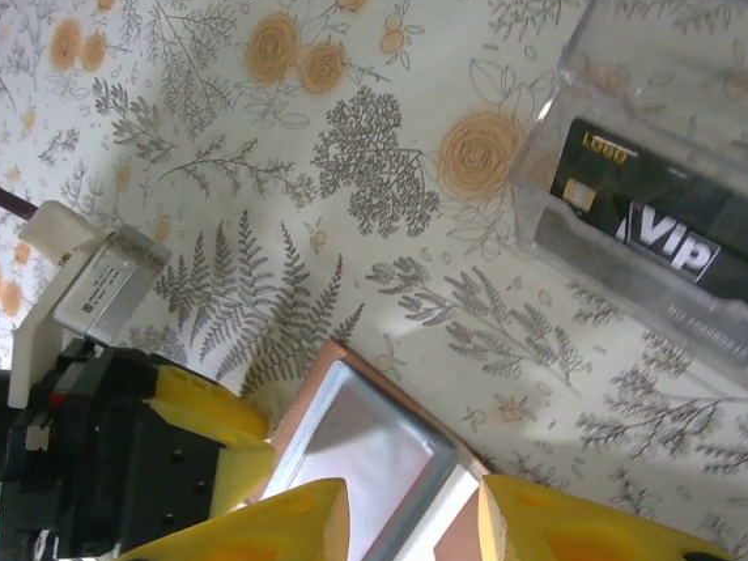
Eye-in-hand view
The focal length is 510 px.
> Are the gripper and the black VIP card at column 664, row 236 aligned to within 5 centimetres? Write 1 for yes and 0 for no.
0
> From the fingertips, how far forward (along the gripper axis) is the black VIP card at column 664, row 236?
~8.6 centimetres
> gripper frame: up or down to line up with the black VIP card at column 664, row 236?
up
